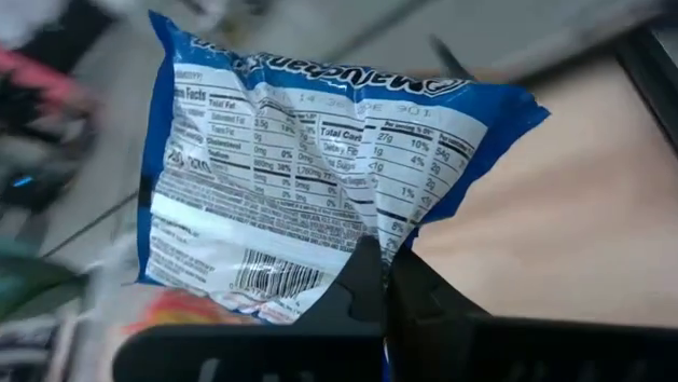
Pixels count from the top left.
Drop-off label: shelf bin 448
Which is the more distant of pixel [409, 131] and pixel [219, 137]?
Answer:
Pixel [219, 137]
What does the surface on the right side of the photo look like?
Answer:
A plain, light tan surface
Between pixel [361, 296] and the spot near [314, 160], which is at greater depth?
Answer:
The spot near [314, 160]
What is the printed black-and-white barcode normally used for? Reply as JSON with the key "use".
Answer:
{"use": "scanning to identify a product"}
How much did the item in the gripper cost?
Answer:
The photo doesn't show a price, so I can't tell what it cost.
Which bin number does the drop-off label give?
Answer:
Bin 448
